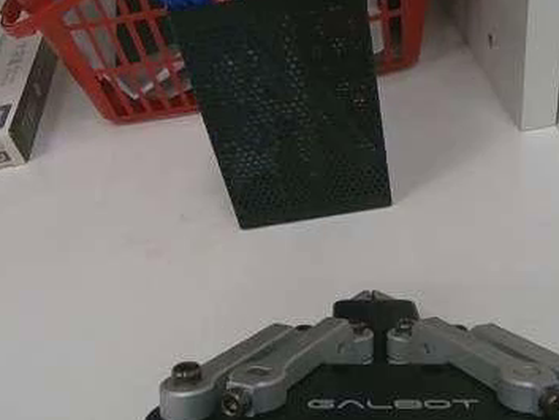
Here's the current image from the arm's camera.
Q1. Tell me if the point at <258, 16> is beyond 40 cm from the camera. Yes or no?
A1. no

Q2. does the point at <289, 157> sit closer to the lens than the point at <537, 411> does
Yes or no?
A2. no

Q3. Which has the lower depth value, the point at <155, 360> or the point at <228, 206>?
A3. the point at <155, 360>

